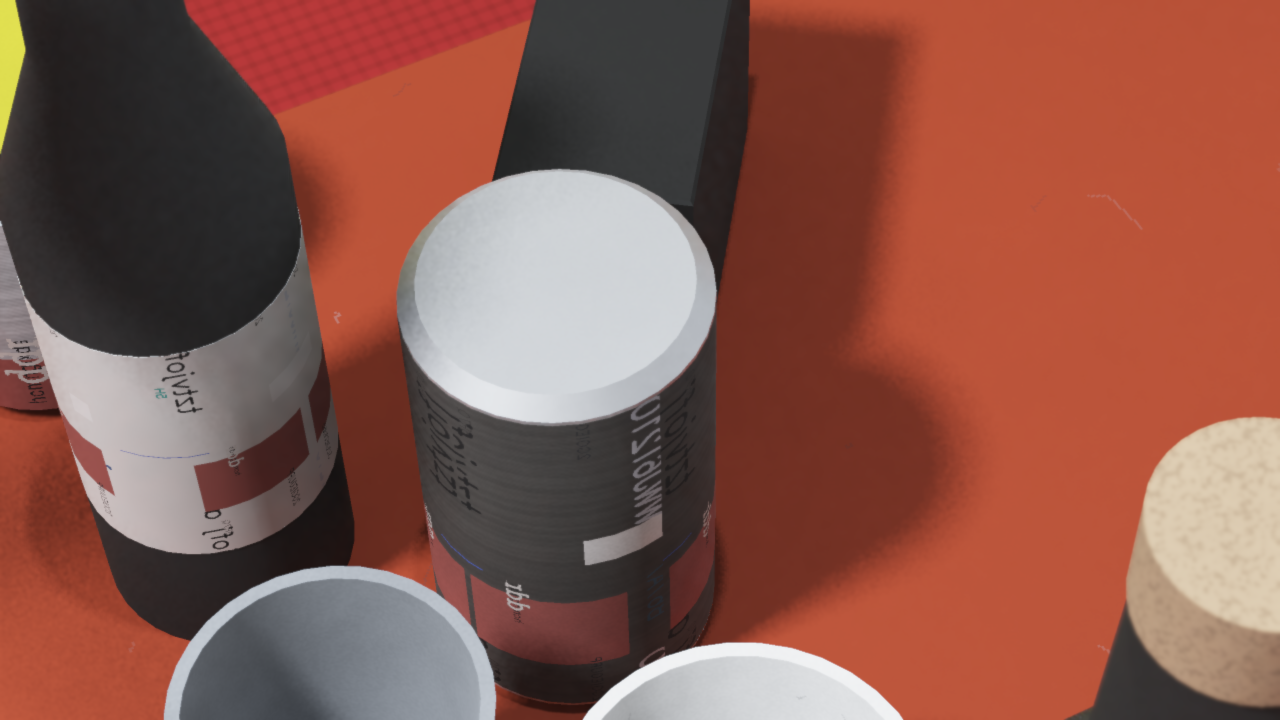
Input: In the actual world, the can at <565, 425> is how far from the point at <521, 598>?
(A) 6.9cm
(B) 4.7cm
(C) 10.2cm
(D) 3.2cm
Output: (A) 6.9cm
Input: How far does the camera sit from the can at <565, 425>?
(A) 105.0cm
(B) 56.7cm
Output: (B) 56.7cm
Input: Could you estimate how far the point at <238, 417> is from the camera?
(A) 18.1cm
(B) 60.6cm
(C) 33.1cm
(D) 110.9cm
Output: (B) 60.6cm
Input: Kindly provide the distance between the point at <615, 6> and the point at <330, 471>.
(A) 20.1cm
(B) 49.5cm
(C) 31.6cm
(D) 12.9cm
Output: (D) 12.9cm
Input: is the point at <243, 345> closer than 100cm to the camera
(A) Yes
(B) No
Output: (A) Yes
